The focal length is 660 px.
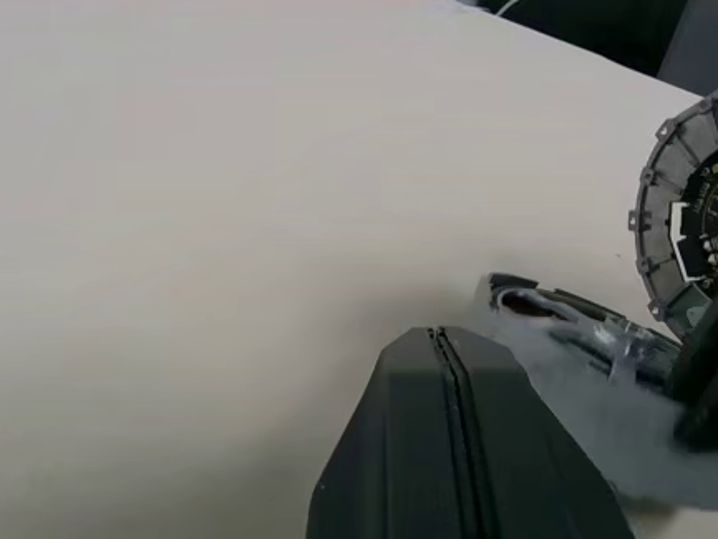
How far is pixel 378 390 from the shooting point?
0.077 m

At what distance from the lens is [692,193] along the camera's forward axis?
0.614 ft

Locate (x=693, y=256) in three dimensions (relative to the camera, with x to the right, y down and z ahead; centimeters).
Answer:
(9.9, -0.4, 19.0)

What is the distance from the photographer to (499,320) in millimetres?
158

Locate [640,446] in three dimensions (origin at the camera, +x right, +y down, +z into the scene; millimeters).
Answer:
(65, 41, 147)

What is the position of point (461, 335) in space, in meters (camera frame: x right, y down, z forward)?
(0.015, 0.010, 0.094)

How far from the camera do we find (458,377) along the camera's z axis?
0.250 ft

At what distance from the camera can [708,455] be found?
14.4 cm

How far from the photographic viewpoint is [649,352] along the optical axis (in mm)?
149

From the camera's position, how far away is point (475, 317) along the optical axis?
0.171m

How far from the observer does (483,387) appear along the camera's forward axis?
0.074 meters

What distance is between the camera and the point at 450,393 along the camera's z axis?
0.073 meters
